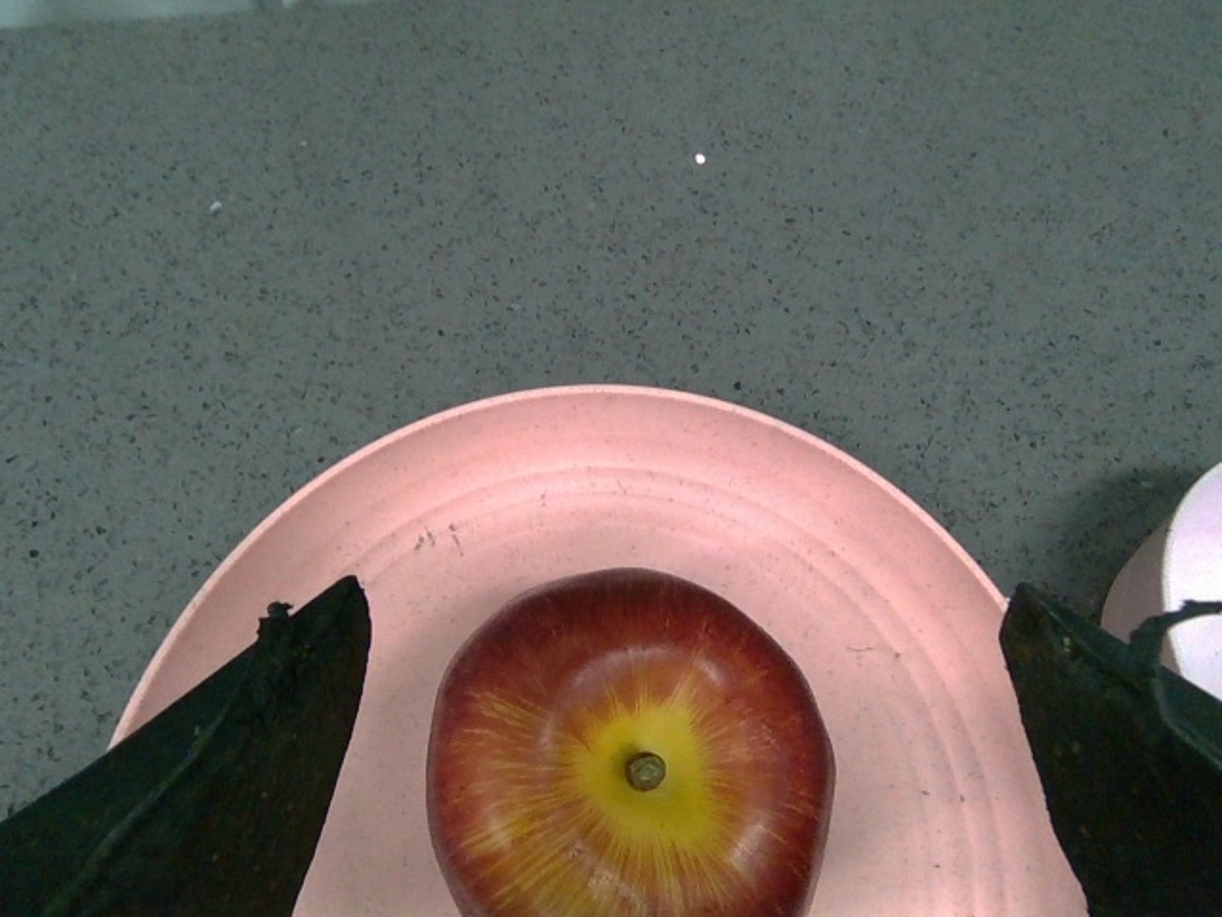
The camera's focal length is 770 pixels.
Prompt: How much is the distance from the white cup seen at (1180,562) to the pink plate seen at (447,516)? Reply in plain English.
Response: The straight-line distance between the white cup seen at (1180,562) and the pink plate seen at (447,516) is 183 millimetres.

